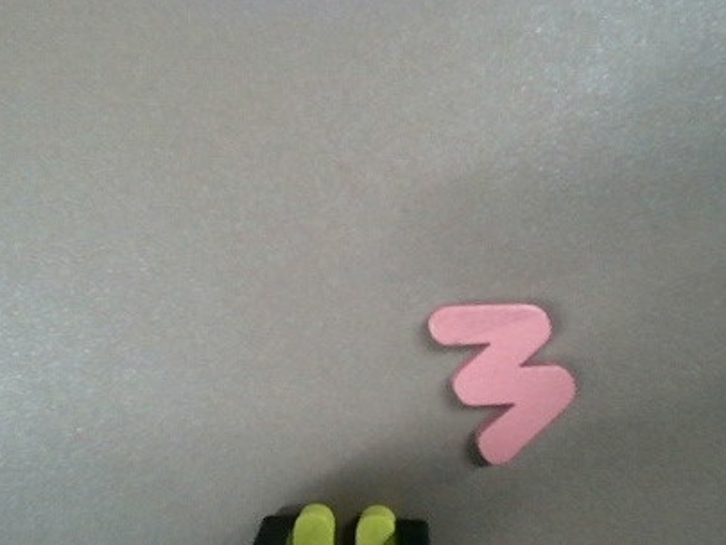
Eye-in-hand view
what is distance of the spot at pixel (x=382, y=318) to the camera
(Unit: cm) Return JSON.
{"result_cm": 15.4}
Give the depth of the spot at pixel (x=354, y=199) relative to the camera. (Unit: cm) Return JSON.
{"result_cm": 15.5}
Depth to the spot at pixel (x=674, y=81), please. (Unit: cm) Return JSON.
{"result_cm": 15.0}
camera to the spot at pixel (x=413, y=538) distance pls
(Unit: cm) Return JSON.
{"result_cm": 14.6}
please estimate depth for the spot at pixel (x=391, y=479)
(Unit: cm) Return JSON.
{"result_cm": 15.4}
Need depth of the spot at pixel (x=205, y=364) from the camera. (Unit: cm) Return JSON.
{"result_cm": 15.7}
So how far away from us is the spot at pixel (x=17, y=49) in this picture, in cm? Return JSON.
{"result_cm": 16.0}
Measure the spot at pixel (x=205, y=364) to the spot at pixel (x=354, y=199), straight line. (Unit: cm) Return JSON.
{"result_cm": 5.0}
